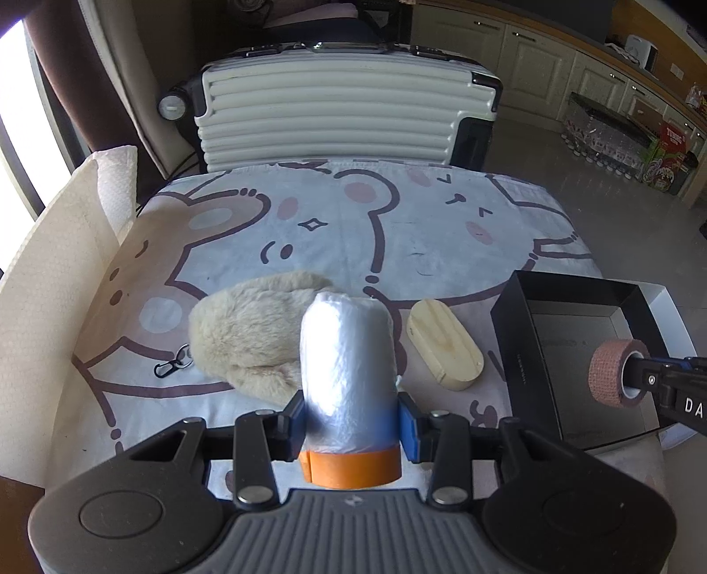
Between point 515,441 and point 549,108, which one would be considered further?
point 549,108

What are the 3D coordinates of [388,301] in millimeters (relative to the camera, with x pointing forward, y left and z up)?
(345, -37, 23)

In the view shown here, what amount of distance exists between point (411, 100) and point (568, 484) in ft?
1.670

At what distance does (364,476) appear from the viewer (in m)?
0.124

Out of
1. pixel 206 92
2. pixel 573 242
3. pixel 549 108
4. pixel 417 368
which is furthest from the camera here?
pixel 549 108

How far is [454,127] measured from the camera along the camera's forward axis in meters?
0.439

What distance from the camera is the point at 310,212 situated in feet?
1.397

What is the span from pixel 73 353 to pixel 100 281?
116 mm

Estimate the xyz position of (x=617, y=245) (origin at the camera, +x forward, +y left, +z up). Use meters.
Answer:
(0.709, -0.766, 0.224)

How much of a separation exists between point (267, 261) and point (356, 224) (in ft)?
0.407

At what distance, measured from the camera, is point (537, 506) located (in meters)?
0.052

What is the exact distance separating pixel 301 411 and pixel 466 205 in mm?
427

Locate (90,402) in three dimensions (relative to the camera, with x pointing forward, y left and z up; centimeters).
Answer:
(27.6, 29.4, -9.0)

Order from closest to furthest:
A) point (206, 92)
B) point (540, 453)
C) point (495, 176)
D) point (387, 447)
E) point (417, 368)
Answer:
point (540, 453) → point (387, 447) → point (417, 368) → point (206, 92) → point (495, 176)

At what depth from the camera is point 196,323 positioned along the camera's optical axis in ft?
0.846

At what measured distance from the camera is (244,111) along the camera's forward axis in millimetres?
405

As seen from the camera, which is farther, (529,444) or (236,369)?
(236,369)

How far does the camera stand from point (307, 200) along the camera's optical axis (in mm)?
440

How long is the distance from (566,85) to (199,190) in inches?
58.80

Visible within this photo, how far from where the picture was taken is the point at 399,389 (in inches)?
11.51

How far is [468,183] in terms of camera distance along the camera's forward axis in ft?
1.545

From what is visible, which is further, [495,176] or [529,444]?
[495,176]

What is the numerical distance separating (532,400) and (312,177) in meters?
0.417
